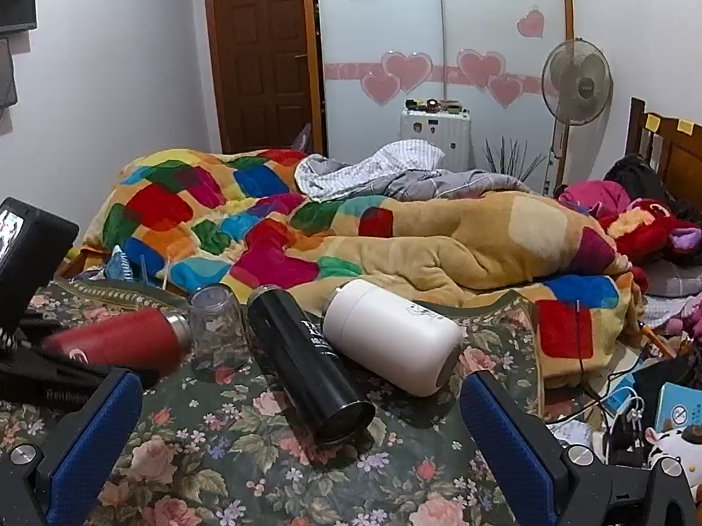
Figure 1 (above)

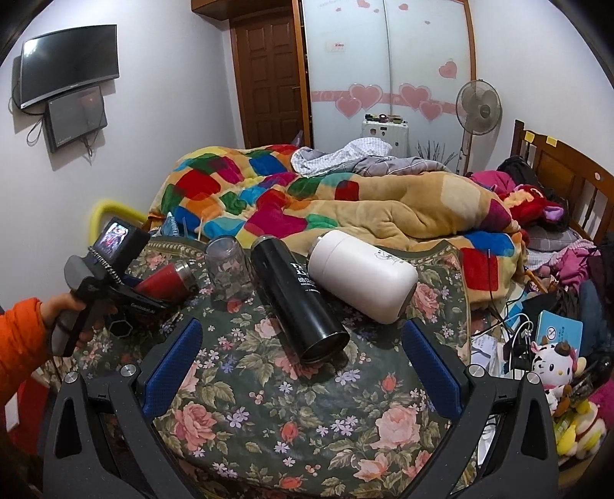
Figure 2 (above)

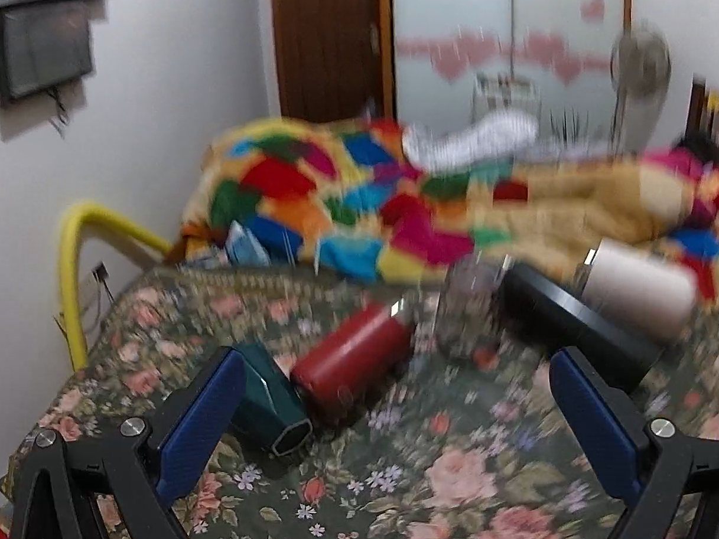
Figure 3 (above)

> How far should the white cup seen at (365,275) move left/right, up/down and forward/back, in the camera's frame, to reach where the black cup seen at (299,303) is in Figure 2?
Left 7.6 cm, then down 3.2 cm, then back 0.4 cm.
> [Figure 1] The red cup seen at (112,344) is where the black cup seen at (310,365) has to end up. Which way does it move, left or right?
Left.
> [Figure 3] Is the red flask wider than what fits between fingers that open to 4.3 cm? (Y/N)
Y.
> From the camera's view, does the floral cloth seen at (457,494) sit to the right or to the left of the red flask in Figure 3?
Right.
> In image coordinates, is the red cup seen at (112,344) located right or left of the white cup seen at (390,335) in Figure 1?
Left.
